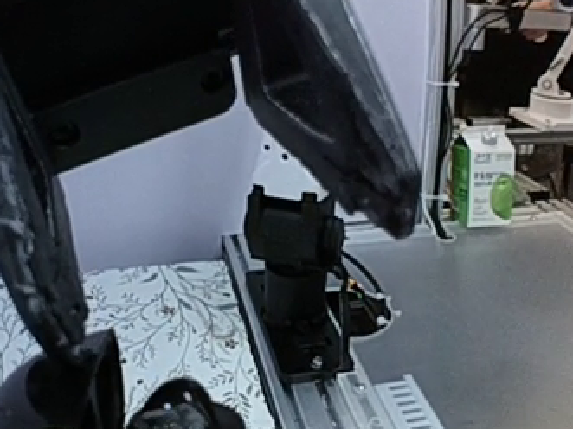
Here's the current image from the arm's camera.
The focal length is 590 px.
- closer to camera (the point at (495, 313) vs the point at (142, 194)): The point at (495, 313)
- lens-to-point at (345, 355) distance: 53.7 cm
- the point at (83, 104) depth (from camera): 12.9 cm
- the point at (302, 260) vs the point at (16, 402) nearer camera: The point at (16, 402)
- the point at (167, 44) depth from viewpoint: 13.0 cm
